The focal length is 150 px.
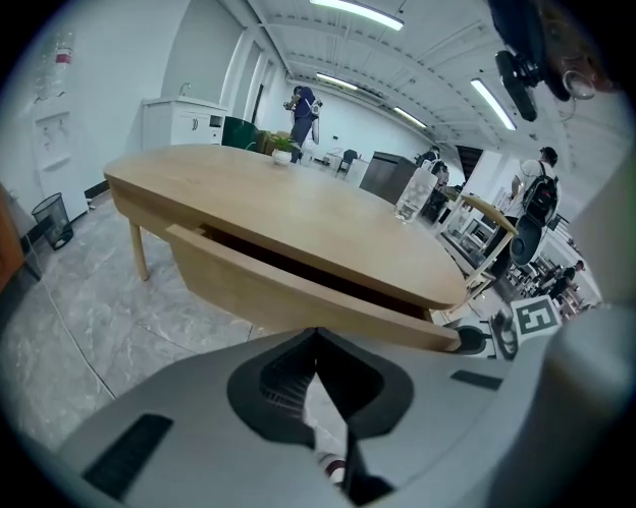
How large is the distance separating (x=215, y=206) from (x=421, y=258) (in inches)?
12.39

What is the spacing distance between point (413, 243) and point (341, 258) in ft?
0.68

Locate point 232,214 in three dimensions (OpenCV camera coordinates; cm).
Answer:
(-9.3, -4.4, 15.2)

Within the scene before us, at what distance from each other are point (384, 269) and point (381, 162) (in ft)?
5.99

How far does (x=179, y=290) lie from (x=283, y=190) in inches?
21.94

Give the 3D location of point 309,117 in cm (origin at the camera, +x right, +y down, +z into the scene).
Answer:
(-12.8, -210.7, 188.5)

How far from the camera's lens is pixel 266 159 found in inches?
18.12

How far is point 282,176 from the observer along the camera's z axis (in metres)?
0.33

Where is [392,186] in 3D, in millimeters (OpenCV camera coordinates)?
(724, -650, 1323)

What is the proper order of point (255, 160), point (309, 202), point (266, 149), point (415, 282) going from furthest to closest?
point (266, 149), point (255, 160), point (309, 202), point (415, 282)

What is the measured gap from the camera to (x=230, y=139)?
191.6cm

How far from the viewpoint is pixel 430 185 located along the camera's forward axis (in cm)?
33.1

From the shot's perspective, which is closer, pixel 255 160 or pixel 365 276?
pixel 365 276

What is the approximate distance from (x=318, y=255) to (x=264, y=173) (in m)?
0.27

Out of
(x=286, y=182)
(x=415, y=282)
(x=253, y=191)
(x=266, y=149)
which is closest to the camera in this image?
(x=415, y=282)

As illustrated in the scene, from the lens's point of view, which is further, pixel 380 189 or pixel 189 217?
pixel 380 189

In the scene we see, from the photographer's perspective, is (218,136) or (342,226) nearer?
(342,226)

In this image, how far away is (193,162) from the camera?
10.15 inches

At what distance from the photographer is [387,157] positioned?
1384 mm

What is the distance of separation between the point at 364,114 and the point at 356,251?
5993 mm

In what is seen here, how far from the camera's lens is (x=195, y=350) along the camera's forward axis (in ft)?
1.10

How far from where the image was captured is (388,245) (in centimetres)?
22.3

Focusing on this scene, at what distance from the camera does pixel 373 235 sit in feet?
0.76
